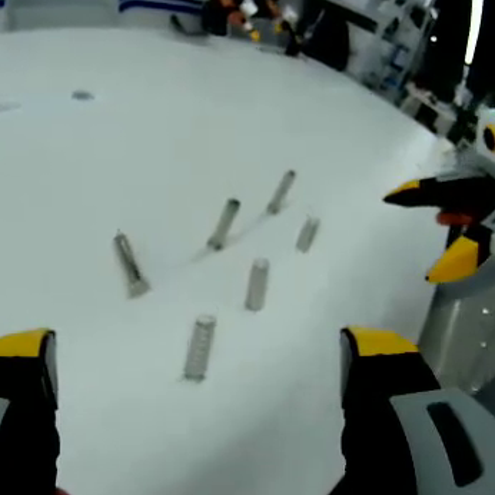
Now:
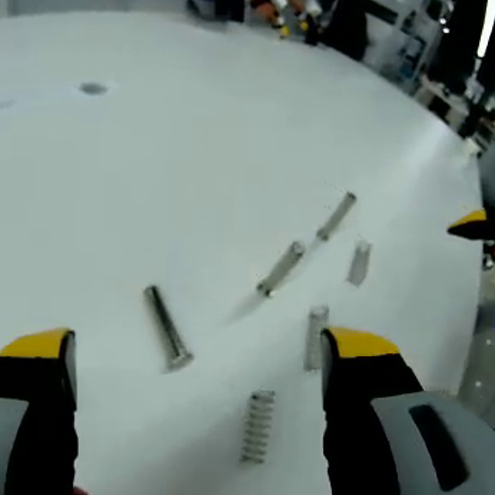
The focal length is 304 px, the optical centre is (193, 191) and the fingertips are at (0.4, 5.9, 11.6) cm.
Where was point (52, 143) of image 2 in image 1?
[49, 138]
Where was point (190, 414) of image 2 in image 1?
[145, 333]
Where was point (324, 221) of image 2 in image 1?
[272, 195]
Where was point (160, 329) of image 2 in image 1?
[127, 269]
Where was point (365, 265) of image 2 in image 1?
[312, 235]
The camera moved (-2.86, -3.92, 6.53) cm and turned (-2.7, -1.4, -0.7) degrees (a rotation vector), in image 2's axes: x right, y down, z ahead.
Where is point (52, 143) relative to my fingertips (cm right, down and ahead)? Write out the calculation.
In image 1: (49, 138)
Lens distortion: too large to triangulate
Depth by eye ≈ 30.2 cm
Right of the camera ≈ -15.3 cm
Down from the camera ≈ -5.2 cm
Offset = (right, down, depth) - fingertips = (-15.3, -5.2, 30.2) - (0.4, 5.9, 11.6) = (-15.7, -11.1, 18.6) cm
If I closed now, would that point be between the fingertips? no
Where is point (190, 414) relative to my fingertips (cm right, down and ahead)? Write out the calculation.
In image 1: (145, 333)
Lens distortion: too large to triangulate
Depth by eye ≈ 15.1 cm
Right of the camera ≈ -0.2 cm
Down from the camera ≈ 13.7 cm
Offset = (right, down, depth) - fingertips = (-0.2, 13.7, 15.1) - (0.4, 5.9, 11.6) = (-0.6, 7.8, 3.5) cm
If I closed now, would that point be between the fingertips? no
